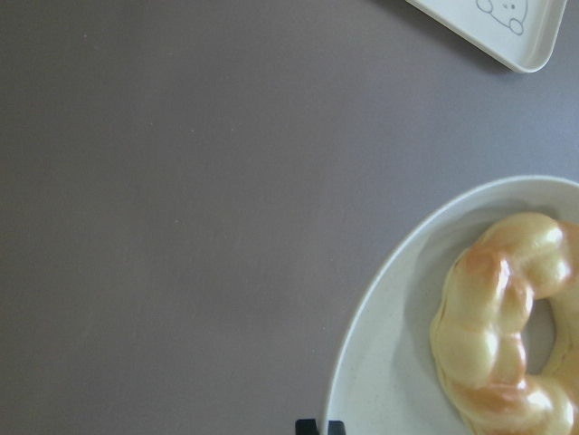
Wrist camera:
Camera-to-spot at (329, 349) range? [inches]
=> 13.0
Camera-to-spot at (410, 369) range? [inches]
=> 6.7
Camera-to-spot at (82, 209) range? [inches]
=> 10.0
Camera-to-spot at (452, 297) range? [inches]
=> 6.6
